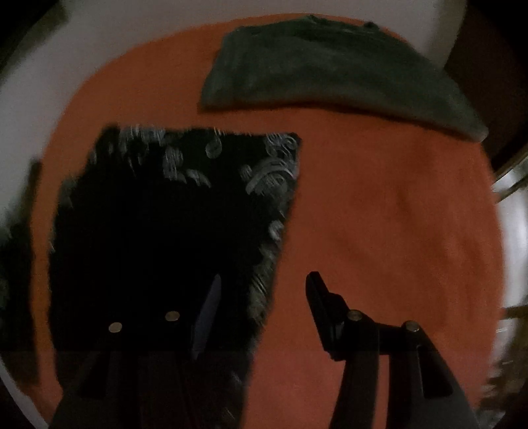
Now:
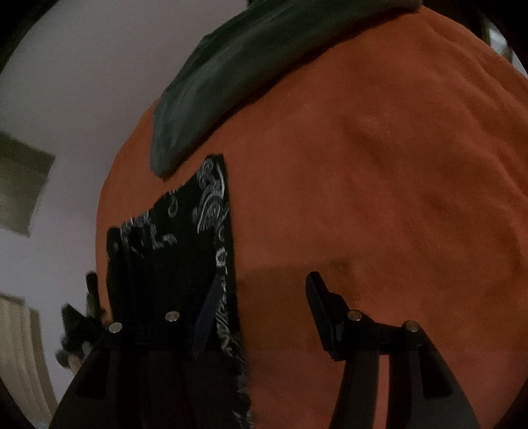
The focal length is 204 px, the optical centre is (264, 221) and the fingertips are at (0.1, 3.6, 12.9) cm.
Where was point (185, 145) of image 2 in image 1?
[257, 99]
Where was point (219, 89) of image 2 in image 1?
[325, 84]
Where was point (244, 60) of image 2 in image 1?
[357, 81]
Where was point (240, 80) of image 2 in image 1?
[347, 93]
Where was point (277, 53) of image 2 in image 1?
[382, 100]
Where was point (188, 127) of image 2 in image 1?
[275, 88]
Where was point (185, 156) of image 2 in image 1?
[243, 106]
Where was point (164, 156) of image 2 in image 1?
[227, 92]
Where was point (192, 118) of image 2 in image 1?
[283, 83]
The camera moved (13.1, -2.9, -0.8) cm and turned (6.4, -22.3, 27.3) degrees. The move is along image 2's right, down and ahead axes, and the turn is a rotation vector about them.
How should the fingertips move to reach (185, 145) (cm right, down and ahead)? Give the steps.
Same point in image 1: (257, 99)
Lens distortion: noticeable, but triangulation still works here
With the camera's turn undone = (257, 99) rotated by (-6.4, 22.3, -27.3) degrees = (285, 124)
Shift in x = 285 - 185 = 100 px
Pixels from centre = 285 - 264 = 21 px
Depth = (focal length · move right - pixels from centre · move ahead) / shift = (204 · 13.1 - 21 · (-0.8)) / 100 = (2672.4 - (-16.8)) / 100 = 2689.2 / 100 = 26.9 cm
Right of the camera ≈ -11.6 cm
Down from the camera ≈ -11.3 cm
Offset = (right, down, depth) - fingertips = (-11.6, -11.3, 26.9) - (0.1, 3.6, 12.9) = (-11.7, -14.9, 14.0) cm
Is that point where the fingertips would close? no
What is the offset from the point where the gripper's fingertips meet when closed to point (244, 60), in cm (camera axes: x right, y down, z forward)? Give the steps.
Same point in image 1: (357, 81)
Lens distortion: too large to triangulate
Depth by eye ≈ 19.2 cm
Right of the camera ≈ -2.4 cm
Down from the camera ≈ -19.9 cm
Offset = (right, down, depth) - fingertips = (-2.4, -19.9, 19.2) - (0.1, 3.6, 12.9) = (-2.5, -23.5, 6.3) cm
Is that point where the fingertips would close? no
